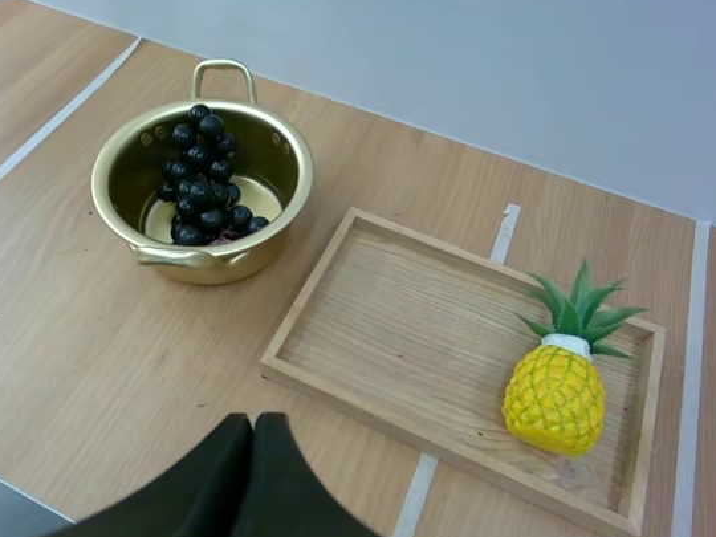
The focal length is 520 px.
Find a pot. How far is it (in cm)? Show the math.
Position in the image: (273, 162)
Edge pixels: (148, 112), (271, 262)
Apparent size = sqrt((271 - 148)^2 + (262 - 112)^2) = 194 px
Actual size: about 15.9 cm
Distance from the camera = focal length * actual size / apparent size = 520 * 15.9 / 194 = 42.6 cm
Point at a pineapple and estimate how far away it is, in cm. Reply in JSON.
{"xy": [553, 410], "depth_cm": 31.0}
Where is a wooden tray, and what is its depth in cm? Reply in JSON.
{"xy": [403, 334], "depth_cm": 39.4}
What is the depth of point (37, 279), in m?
0.420
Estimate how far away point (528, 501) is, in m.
0.341
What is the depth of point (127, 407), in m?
0.367
